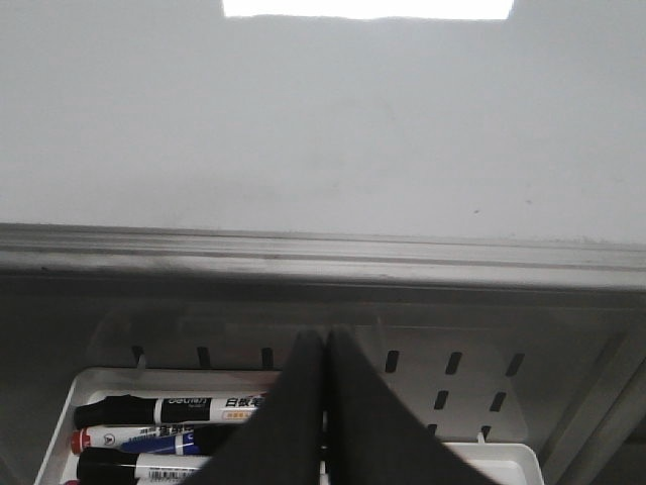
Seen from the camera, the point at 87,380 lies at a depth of 31.7 centimeters.
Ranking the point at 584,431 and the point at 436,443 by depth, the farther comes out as the point at 584,431.
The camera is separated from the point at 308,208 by 20.1 centimeters.
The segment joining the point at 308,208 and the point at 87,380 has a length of 21.2 centimeters.
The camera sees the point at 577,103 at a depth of 20.7 centimeters.
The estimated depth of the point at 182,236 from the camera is 19.9 centimeters.
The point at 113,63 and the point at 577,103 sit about 19.3 centimeters from each other.
